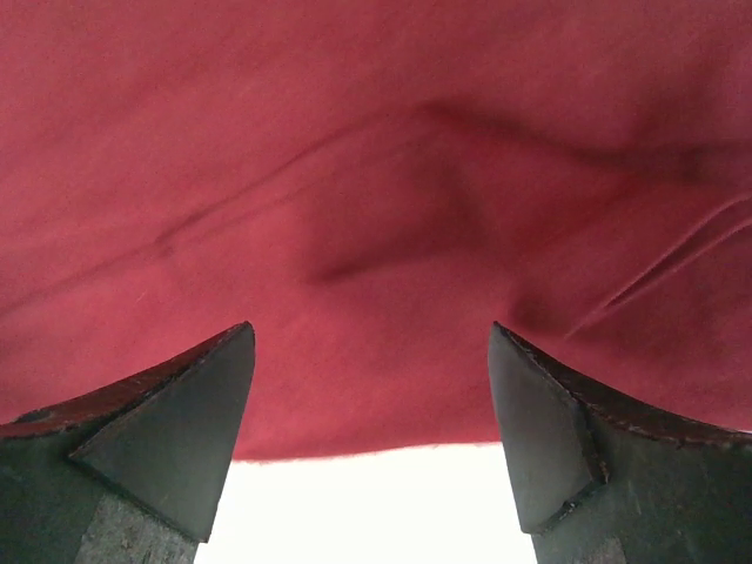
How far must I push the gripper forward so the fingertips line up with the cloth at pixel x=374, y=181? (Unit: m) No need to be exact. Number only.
0.04
